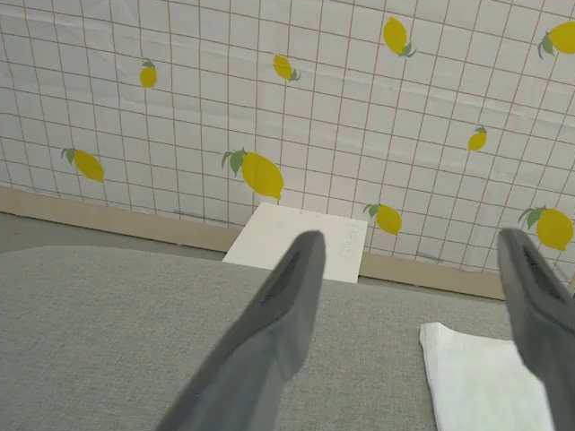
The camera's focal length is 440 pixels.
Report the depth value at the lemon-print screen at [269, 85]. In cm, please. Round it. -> approximately 80 centimeters
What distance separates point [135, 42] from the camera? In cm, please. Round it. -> approximately 83 centimeters
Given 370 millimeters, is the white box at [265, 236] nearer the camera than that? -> no
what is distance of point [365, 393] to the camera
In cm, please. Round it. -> approximately 28 centimeters
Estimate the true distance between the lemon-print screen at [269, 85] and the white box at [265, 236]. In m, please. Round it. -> approximately 0.27 meters
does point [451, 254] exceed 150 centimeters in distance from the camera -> no
